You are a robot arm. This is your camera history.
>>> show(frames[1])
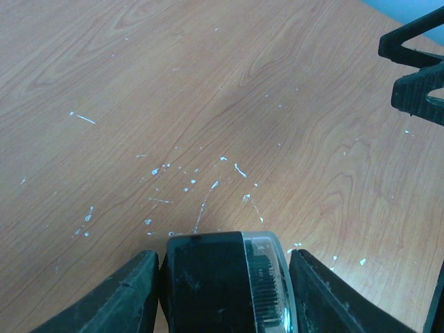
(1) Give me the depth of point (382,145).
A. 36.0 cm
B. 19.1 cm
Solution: A. 36.0 cm
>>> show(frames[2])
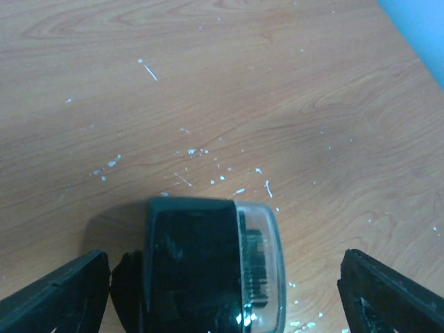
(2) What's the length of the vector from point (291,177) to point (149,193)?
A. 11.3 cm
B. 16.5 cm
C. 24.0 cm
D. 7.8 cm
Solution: B. 16.5 cm
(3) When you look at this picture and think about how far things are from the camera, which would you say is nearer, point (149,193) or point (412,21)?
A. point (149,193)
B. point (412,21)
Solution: A. point (149,193)
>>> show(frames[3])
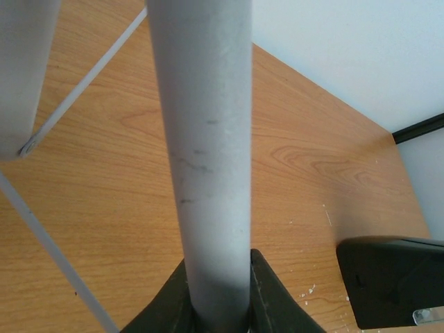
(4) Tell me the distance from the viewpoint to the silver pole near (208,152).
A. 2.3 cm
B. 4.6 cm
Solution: B. 4.6 cm
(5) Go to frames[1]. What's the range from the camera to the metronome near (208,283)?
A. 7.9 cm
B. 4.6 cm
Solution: A. 7.9 cm
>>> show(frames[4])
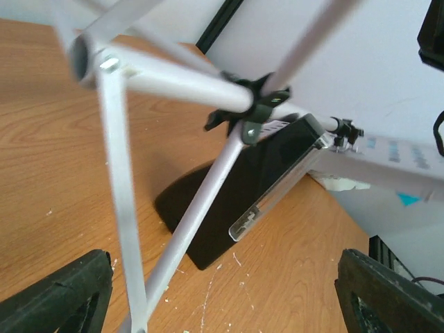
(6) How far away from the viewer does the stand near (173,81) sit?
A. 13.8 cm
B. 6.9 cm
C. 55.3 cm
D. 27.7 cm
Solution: A. 13.8 cm
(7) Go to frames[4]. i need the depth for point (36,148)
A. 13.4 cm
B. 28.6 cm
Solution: B. 28.6 cm
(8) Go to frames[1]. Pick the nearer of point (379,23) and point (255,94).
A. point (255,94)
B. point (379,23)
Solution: A. point (255,94)
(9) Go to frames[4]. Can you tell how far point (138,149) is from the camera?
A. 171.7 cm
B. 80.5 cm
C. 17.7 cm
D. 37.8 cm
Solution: D. 37.8 cm
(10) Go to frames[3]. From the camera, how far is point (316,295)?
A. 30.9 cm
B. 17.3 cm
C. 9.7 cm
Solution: A. 30.9 cm
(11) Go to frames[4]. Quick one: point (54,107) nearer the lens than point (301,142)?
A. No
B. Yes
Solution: A. No
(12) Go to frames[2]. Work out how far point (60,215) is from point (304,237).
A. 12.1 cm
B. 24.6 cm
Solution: B. 24.6 cm
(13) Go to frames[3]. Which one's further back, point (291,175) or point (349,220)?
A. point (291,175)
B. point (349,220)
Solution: B. point (349,220)
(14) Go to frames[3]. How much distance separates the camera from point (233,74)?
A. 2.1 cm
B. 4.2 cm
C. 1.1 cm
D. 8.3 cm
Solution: B. 4.2 cm
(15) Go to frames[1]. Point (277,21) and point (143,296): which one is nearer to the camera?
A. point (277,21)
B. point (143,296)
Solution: B. point (143,296)
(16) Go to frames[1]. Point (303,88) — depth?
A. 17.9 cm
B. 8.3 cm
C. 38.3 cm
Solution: C. 38.3 cm
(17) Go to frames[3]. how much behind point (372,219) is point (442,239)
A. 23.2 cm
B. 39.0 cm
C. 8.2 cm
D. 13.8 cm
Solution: A. 23.2 cm
